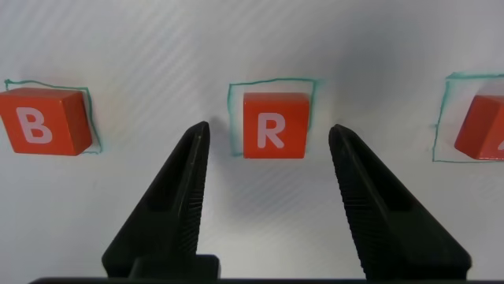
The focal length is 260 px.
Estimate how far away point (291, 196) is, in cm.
15.0
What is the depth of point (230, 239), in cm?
16.4
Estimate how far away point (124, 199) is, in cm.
15.1
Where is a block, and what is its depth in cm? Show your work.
Pixel: (42, 113)
Edges: (46, 89), (46, 153)
Span in pixels = 153 - 89 = 64 px
Real span: about 3.0 cm
Distance from the camera = focal length * real span / span in pixels = 260 * 3.0 / 64 = 12.2 cm
